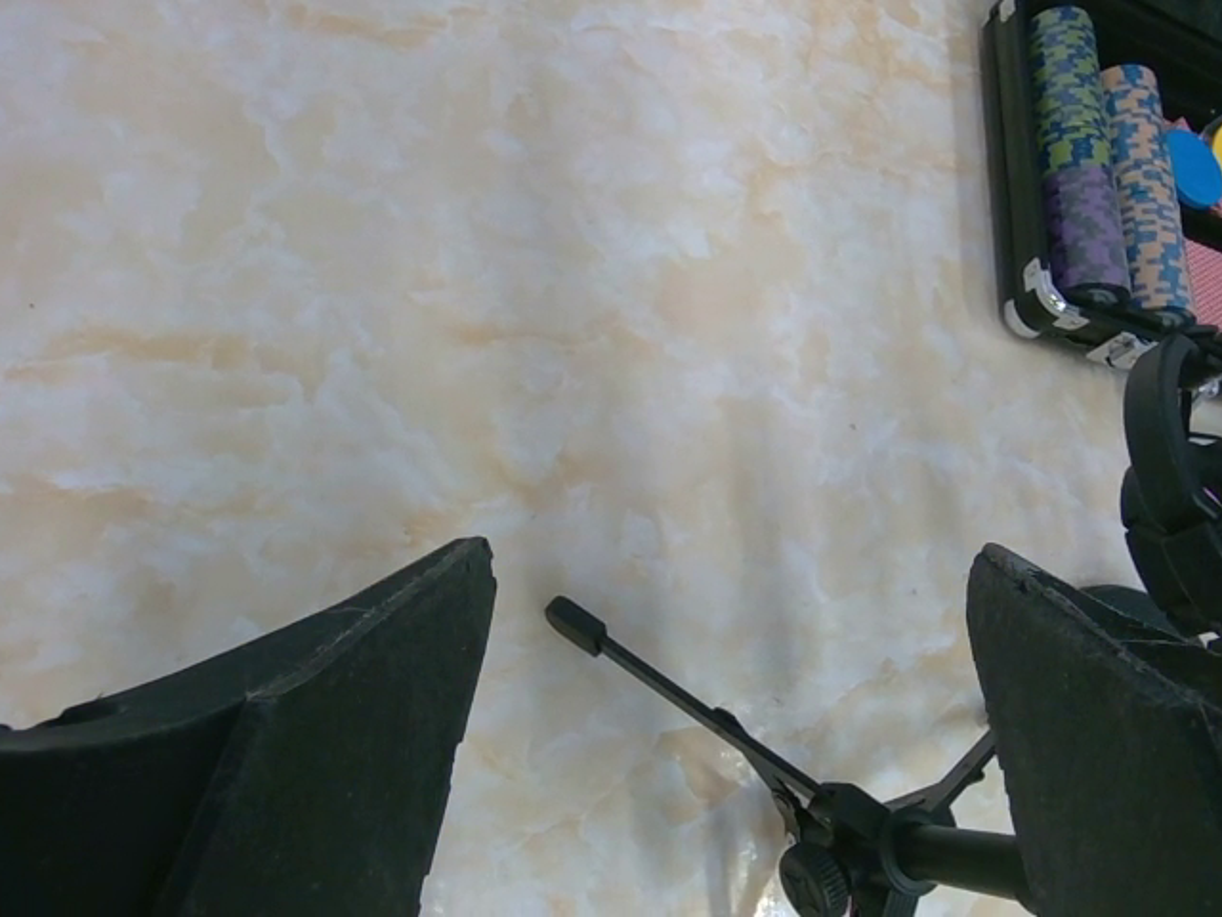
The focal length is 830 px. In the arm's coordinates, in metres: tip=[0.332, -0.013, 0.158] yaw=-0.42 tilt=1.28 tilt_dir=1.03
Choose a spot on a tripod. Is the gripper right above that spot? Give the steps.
Tripod: pixel (873, 851)
Spot straight below the gripper: (558, 670)
Gap right in the image ~ 0.081 m
Gap up in the image ~ -0.053 m
Image right, in the arm's axes = (cos(yaw), sin(yaw)) = (cos(-0.42), sin(-0.42)) = (0.913, -0.408)
Image up, in the arm's axes = (-sin(yaw), cos(yaw)) = (0.408, 0.913)
Move = gap right * image right + gap up * image up = 0.081 * (0.913, -0.408) + (-0.053) * (0.408, 0.913) = (0.052, -0.081) m
Goal = tip + move = (0.332, -0.013) + (0.052, -0.081) = (0.384, -0.094) m
Length of the move = sqrt(0.052**2 + (-0.081)**2) = 0.096 m
Lined up (within 0.02 m)? 0.096 >= 0.02, so no
